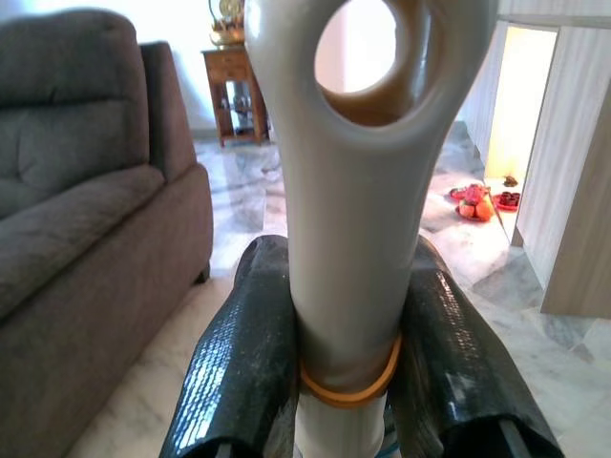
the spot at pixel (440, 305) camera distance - 2.7 in
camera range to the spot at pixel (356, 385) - 2.7 in
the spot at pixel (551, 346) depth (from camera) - 42.9 in
